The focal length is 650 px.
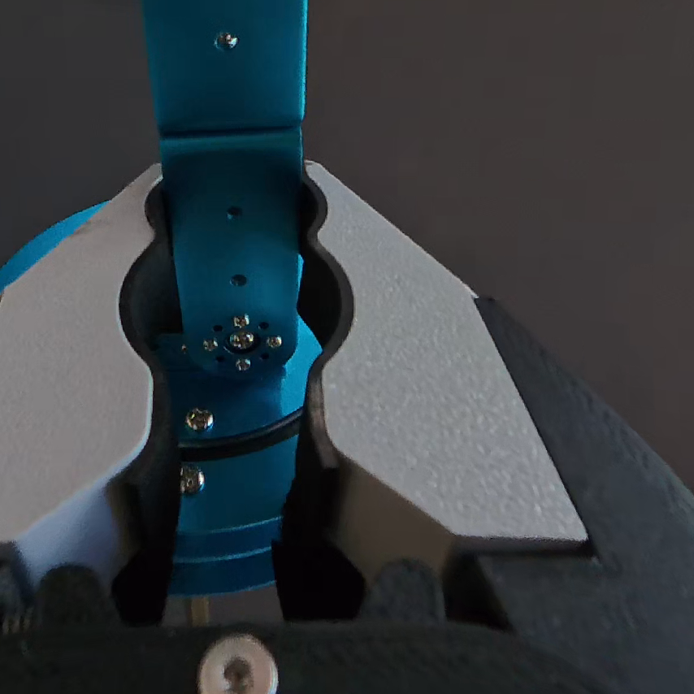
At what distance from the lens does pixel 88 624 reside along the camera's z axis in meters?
0.06

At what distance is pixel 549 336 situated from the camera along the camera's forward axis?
282 millimetres

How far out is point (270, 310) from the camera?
0.13 meters

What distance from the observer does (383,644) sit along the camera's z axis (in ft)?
0.19

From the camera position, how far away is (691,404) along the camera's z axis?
29.1cm

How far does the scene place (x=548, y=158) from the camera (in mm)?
280
